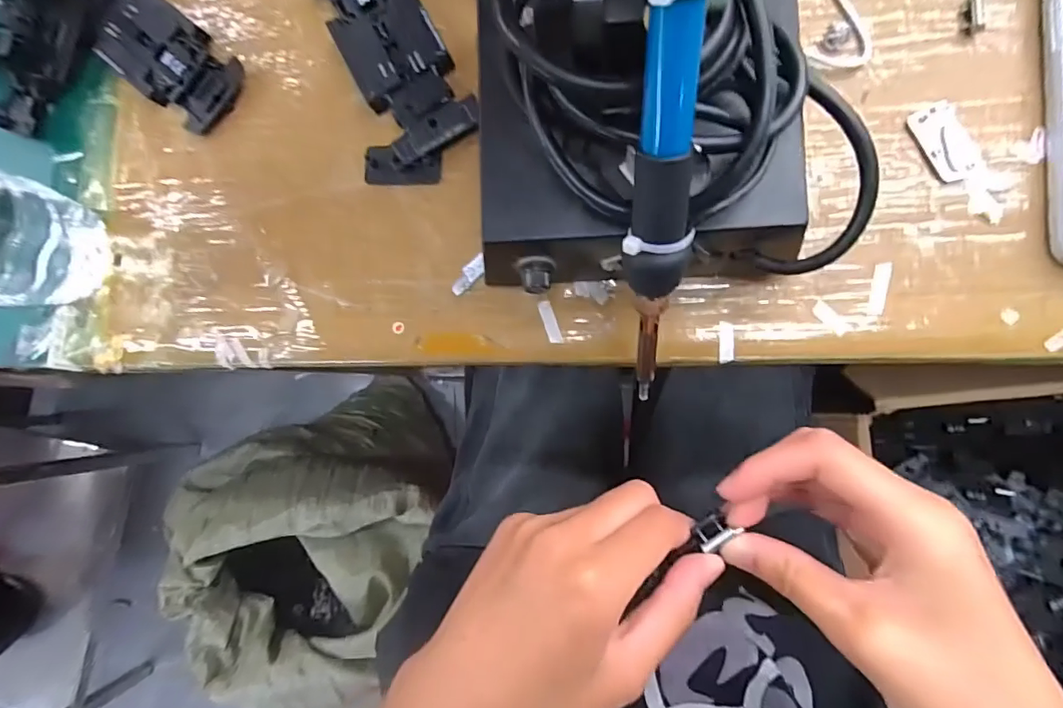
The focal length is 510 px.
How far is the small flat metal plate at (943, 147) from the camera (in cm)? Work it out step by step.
Endpoints: (924, 108), (966, 180)
True size ≈ 3.6 cm
Size in the image = √((966 − 924)² + (180 − 108)²) = 83 px
Depth = focal length × true size ÷ size in the image = 510 × 3.6 ÷ 83 = 22.1 cm
